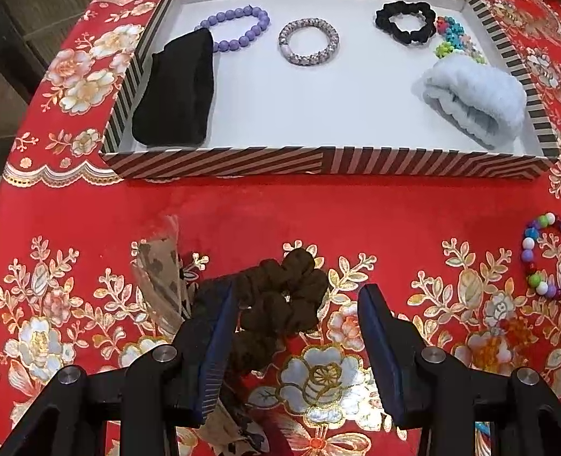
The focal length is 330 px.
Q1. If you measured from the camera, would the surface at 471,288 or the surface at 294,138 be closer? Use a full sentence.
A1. Weighing the surface at 471,288 against the surface at 294,138 for camera distance, the nearer is the surface at 471,288.

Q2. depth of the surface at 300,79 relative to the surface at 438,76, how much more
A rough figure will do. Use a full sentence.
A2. The offset in depth of the surface at 300,79 relative to the surface at 438,76 is 4 cm.

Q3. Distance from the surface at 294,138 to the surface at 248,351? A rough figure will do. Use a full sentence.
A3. Measured in 3D, the distance from the surface at 248,351 to the surface at 294,138 is 14 cm.

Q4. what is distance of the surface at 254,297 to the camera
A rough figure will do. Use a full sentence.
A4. By my estimate, the surface at 254,297 is 17 cm from the camera.

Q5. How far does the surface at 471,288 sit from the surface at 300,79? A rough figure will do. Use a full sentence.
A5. The real-world distance between the surface at 300,79 and the surface at 471,288 is approximately 20 cm.

